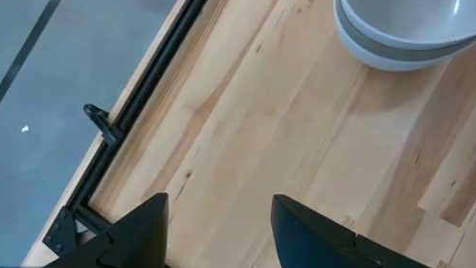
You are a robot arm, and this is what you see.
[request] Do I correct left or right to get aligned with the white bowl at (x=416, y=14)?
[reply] Right, as far as I can tell.
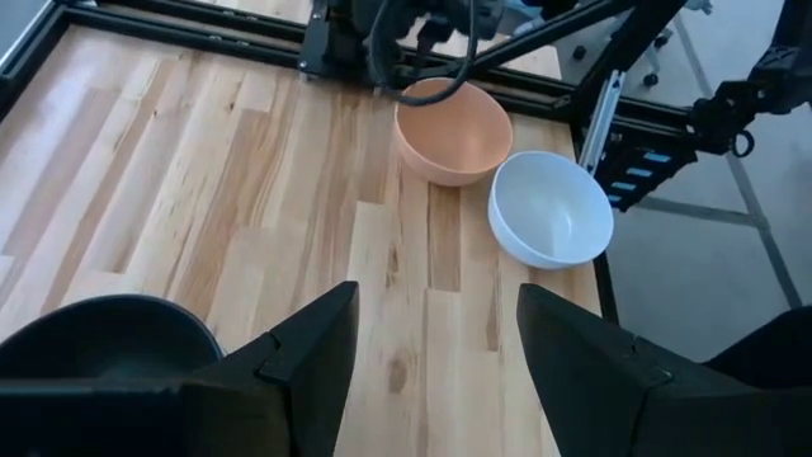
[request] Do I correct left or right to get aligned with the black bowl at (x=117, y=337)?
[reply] Left, as far as I can tell.
